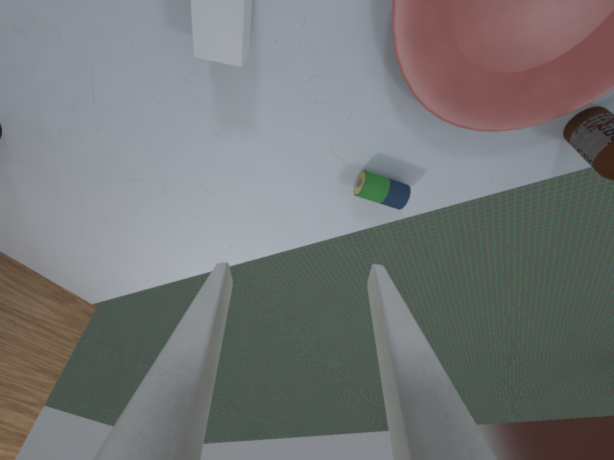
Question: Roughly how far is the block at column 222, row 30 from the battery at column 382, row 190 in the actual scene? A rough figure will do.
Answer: around 23 centimeters

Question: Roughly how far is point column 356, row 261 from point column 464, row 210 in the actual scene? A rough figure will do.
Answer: around 53 centimeters

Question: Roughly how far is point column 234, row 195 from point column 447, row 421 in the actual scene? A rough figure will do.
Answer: around 40 centimeters

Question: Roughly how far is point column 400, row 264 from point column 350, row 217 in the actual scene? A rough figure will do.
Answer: around 122 centimeters

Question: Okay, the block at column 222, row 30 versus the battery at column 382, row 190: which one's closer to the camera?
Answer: the block

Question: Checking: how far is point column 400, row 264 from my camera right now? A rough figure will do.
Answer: around 160 centimeters

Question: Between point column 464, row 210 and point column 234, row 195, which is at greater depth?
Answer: point column 464, row 210

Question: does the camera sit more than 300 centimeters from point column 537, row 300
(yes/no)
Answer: no

